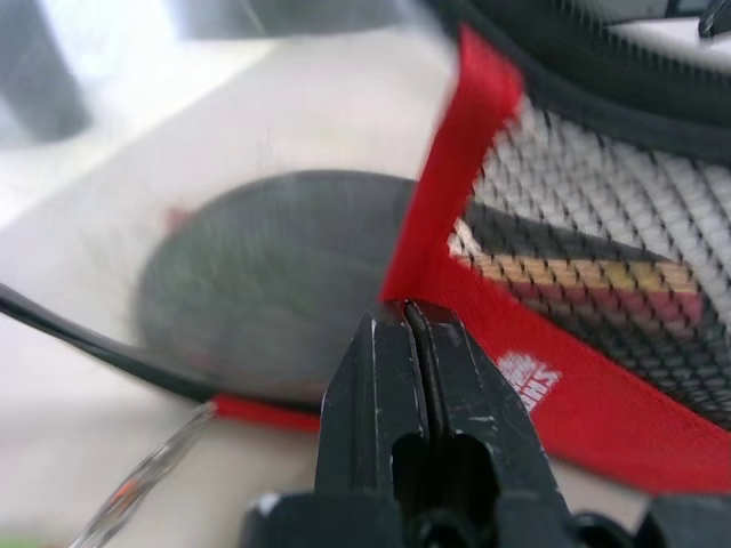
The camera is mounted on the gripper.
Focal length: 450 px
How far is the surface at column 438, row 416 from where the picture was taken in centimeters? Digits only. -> 6.3
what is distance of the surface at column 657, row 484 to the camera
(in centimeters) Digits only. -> 12.6
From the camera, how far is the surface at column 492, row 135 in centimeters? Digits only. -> 8.1
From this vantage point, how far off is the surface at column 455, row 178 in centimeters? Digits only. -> 8.7
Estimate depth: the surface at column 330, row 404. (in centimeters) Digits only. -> 6.5
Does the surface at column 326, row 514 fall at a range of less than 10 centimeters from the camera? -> yes
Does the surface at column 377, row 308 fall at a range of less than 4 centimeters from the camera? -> no
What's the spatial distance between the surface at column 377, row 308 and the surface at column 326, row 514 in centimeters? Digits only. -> 4.5
